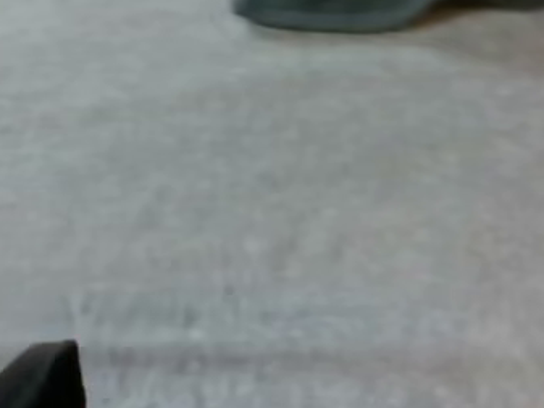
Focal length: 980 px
Given 0.62 m, is the surface at (x=352, y=99) nearer the camera than that?
A) No
B) Yes
B
Given 0.2 m, is the surface at (x=41, y=328) nearer the camera than that?
A) Yes
B) No
B
Given 0.9 m, is the surface at (x=312, y=218) nearer the camera than that?
A) No
B) Yes
B
Given 0.2 m, is the surface at (x=99, y=239) nearer the camera than that?
A) Yes
B) No
B
Given 0.5 m, is the surface at (x=263, y=374) nearer the camera than that?
A) Yes
B) No
A
Given 0.2 m, is the surface at (x=428, y=44) nearer the camera than that?
A) Yes
B) No
B
